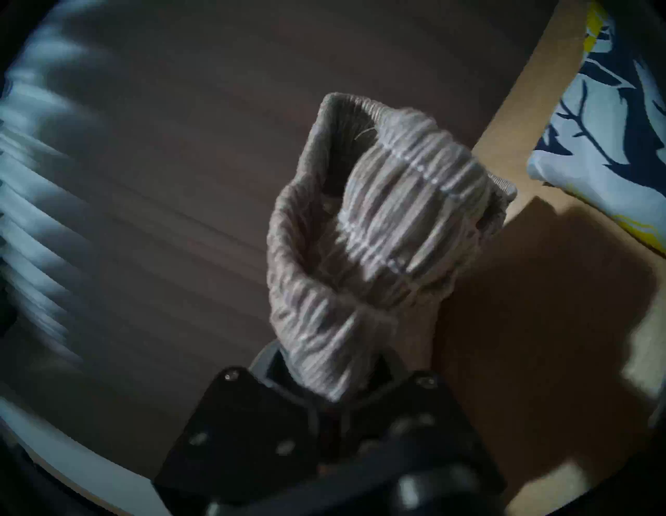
In the depth comparison of pixel (453,373) and pixel (554,267), the closer one is pixel (554,267).
In the depth comparison of pixel (511,43) and pixel (217,368), the closer one is pixel (511,43).
In the depth comparison of pixel (558,242) and pixel (343,90), the closer one is pixel (558,242).
From the viewpoint of this photo, pixel (106,408) is 155.1 centimetres away.
In the real scene, pixel (511,43) and pixel (453,373) are separated by 92.8 centimetres, point to point.
From pixel (343,90) to pixel (554,267) it is 73.6 centimetres.
